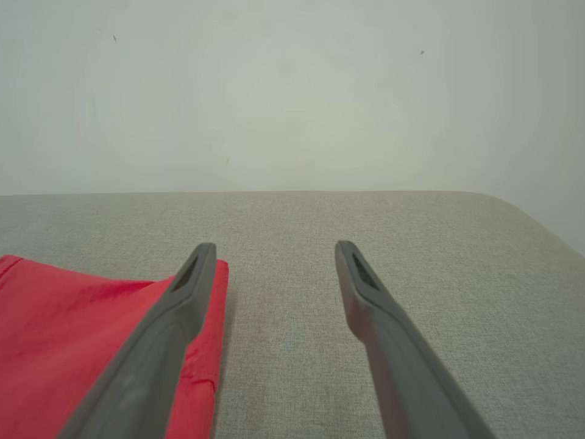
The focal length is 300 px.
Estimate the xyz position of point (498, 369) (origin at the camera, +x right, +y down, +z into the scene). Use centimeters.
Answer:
(14.8, 10.7, 20.5)

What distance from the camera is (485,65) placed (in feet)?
1.849

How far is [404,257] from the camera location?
31.9 centimetres

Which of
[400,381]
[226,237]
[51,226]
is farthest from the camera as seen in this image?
[51,226]

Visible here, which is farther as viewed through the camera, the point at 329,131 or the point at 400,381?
the point at 329,131

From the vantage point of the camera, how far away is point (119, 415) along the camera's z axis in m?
0.053

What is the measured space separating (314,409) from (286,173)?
531 millimetres

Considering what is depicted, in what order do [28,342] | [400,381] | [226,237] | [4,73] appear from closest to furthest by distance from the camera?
[400,381] < [28,342] < [226,237] < [4,73]

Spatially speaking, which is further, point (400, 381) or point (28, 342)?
point (28, 342)

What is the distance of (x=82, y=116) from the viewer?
627 millimetres

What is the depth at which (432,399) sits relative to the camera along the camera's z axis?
0.057 metres

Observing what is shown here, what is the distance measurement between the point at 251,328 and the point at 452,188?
59.7 centimetres

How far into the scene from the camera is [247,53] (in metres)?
0.571

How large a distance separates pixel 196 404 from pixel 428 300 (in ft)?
0.673

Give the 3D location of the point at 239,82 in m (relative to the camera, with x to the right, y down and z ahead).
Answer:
(-0.103, -0.262, 0.592)

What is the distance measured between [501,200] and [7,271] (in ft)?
2.126

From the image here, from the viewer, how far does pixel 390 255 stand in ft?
1.050

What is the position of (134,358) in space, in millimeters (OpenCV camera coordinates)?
(-36, 31, 64)

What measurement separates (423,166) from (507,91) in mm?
195

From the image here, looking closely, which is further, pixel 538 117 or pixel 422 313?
pixel 538 117

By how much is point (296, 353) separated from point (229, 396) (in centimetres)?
5.6

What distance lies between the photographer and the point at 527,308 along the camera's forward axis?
258 millimetres

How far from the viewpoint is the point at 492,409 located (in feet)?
0.598
